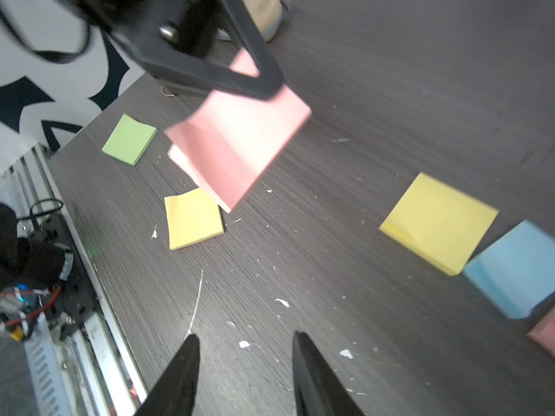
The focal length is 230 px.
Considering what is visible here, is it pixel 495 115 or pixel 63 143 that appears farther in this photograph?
pixel 63 143

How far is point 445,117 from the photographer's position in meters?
0.318

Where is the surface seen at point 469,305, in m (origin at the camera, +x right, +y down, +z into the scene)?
(0.177, 0.085, 0.240)

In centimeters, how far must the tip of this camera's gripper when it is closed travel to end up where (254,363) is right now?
18.3

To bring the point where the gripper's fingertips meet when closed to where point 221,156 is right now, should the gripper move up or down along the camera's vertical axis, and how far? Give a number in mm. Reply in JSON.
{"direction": "up", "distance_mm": 79}

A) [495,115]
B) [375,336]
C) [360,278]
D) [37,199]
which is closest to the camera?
[375,336]

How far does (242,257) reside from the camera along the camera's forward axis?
11.46 inches

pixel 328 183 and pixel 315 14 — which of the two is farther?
pixel 315 14

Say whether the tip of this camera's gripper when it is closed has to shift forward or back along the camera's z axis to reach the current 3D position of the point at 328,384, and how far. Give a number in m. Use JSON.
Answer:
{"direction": "back", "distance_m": 0.027}

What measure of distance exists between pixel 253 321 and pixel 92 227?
0.990 ft

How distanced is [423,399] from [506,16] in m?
0.463

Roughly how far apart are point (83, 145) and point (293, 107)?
1.641 ft

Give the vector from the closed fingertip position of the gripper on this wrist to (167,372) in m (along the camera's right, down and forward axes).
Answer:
(-0.023, -0.005, -0.027)

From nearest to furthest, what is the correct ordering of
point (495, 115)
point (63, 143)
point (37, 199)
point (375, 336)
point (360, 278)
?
point (375, 336) → point (360, 278) → point (495, 115) → point (37, 199) → point (63, 143)

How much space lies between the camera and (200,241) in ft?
1.002

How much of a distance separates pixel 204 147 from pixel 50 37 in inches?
20.95

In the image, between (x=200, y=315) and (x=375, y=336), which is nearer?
(x=375, y=336)

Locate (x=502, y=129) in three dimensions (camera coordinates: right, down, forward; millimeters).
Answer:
(254, -83, 300)

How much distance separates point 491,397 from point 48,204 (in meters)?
0.637

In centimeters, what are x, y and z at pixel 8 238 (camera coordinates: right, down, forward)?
(-31.1, 3.3, 23.4)

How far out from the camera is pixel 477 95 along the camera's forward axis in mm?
322

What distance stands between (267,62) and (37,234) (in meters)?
0.461

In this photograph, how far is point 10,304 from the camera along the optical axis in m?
0.266

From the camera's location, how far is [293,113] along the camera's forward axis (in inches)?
5.42

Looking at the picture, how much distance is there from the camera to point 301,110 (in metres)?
0.138

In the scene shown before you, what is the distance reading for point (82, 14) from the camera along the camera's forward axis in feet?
0.327

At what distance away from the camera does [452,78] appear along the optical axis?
1.106 feet
